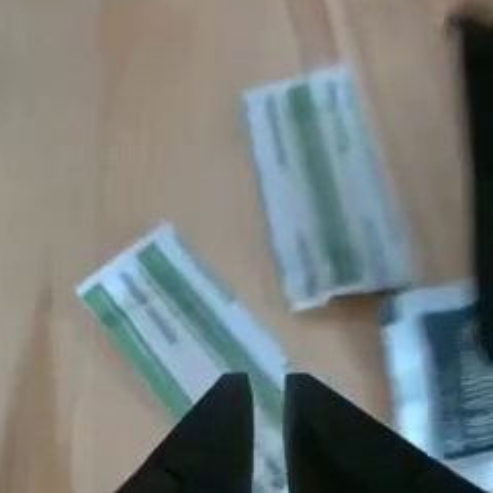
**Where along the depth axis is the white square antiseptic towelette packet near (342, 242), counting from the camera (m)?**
From where the picture was taken, the white square antiseptic towelette packet near (342, 242) is about 0.190 meters away.

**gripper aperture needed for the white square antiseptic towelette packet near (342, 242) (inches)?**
Measured across, the white square antiseptic towelette packet near (342, 242) comes to 1.5 inches.

